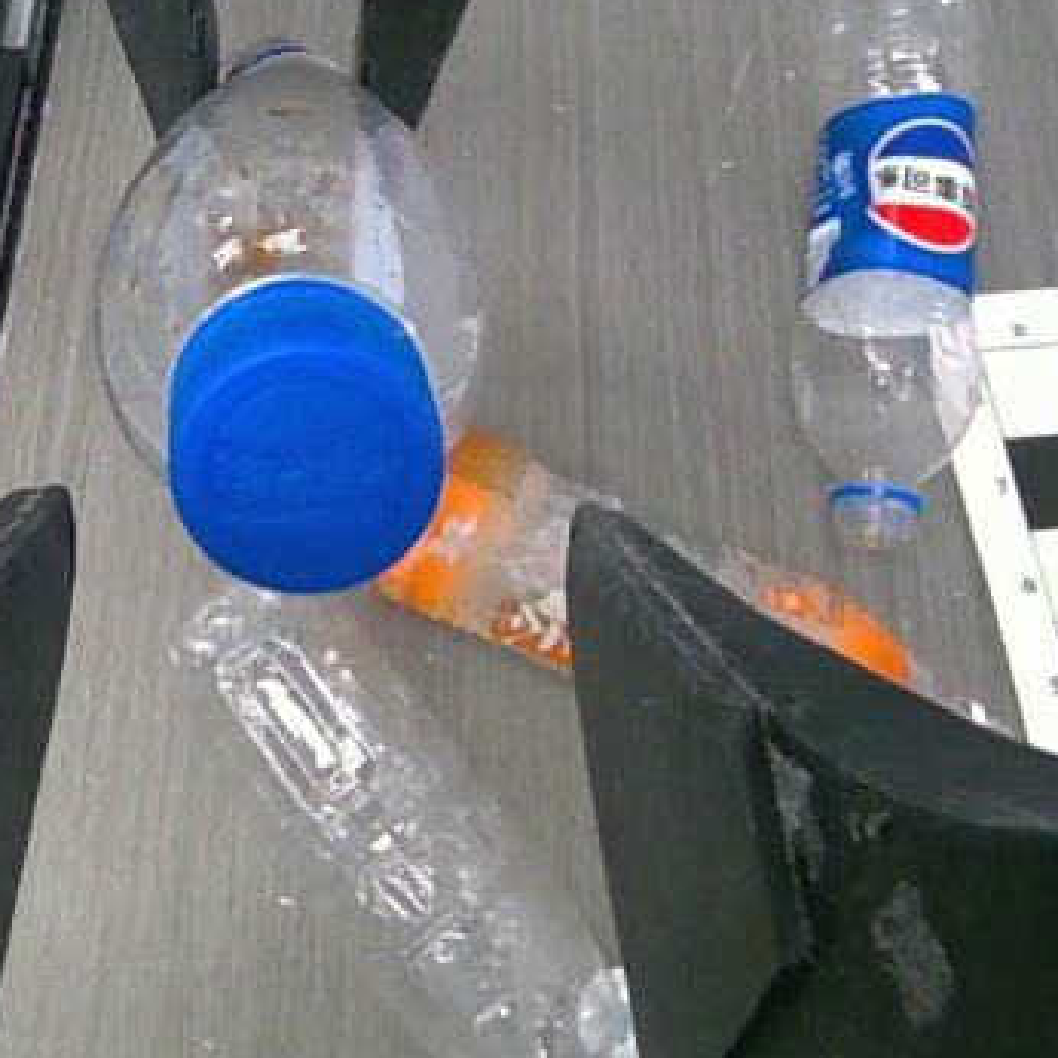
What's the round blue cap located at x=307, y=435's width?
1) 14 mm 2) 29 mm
2)
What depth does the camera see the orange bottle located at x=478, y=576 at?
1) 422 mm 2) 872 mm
1)
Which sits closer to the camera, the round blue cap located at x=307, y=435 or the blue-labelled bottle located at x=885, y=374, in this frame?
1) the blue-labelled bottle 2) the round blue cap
2)
